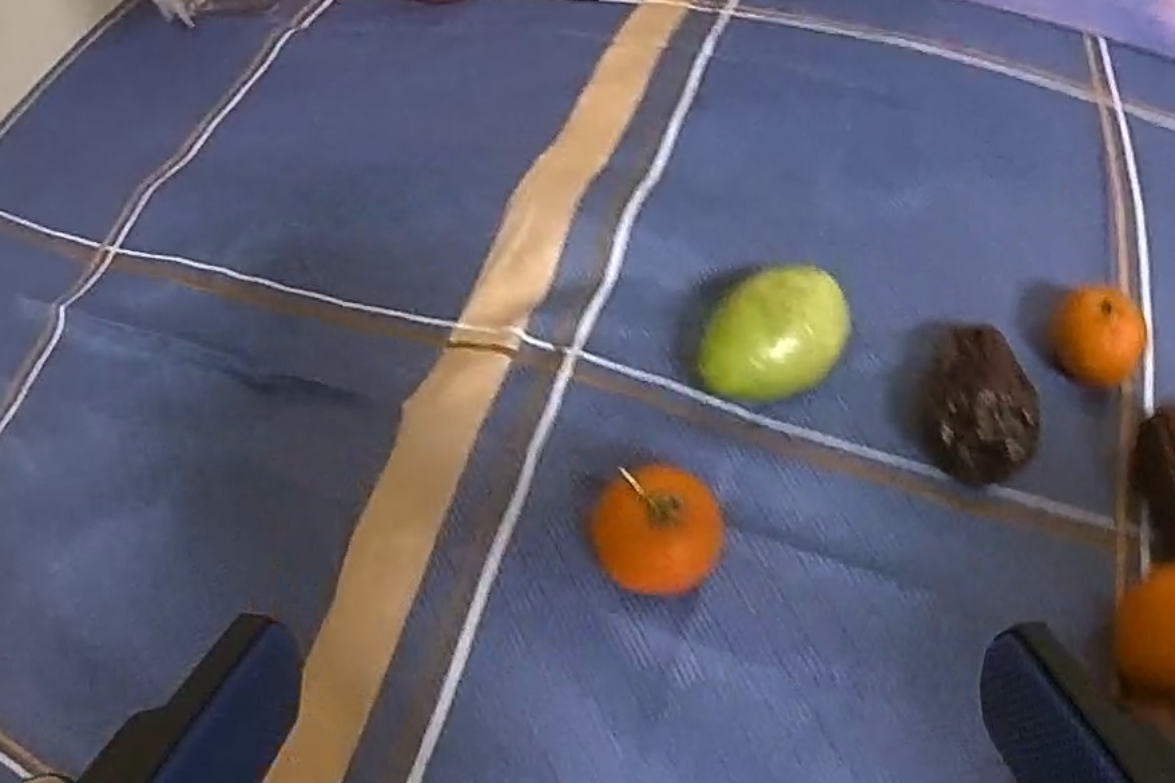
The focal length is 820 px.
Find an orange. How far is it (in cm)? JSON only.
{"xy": [654, 529], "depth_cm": 21.2}
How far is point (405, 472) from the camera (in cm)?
25.3
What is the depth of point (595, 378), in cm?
26.9
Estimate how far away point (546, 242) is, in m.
0.30
